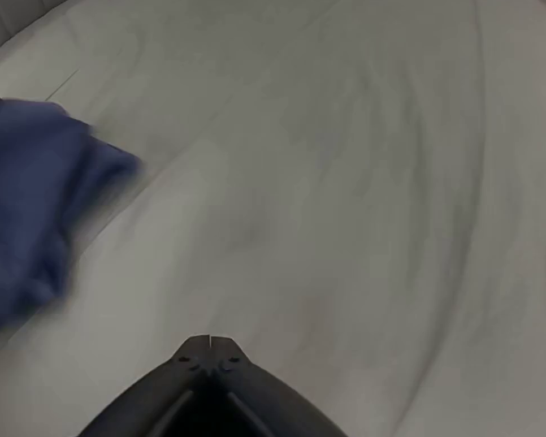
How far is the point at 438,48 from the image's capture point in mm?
321

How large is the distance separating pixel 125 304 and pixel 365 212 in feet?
0.530

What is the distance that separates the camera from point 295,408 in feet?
0.225

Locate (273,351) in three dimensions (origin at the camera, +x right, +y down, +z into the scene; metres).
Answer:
(0.002, 0.070, 0.161)

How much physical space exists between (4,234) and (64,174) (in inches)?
2.58

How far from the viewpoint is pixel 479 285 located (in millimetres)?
174

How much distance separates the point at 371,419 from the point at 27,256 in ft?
0.765

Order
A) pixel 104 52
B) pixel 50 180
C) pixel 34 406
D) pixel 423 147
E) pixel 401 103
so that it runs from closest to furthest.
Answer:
pixel 34 406
pixel 50 180
pixel 423 147
pixel 401 103
pixel 104 52

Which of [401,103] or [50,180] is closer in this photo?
[50,180]

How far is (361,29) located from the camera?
0.348 metres

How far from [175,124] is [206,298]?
16.3 centimetres

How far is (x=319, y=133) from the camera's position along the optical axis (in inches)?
9.71

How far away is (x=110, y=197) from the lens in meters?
0.221

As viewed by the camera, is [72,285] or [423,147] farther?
[423,147]

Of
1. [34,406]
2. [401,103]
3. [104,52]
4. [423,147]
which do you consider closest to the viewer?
[34,406]

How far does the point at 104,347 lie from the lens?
0.161m

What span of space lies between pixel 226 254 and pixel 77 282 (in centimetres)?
10.4

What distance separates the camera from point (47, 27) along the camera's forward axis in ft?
1.740

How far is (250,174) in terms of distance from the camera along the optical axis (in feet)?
0.744

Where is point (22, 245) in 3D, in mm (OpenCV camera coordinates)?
(-172, 21, 176)

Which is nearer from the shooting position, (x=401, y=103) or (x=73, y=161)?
(x=73, y=161)

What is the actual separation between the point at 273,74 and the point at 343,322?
23.6 cm

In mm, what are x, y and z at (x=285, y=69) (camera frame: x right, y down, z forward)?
(17, -147, 300)
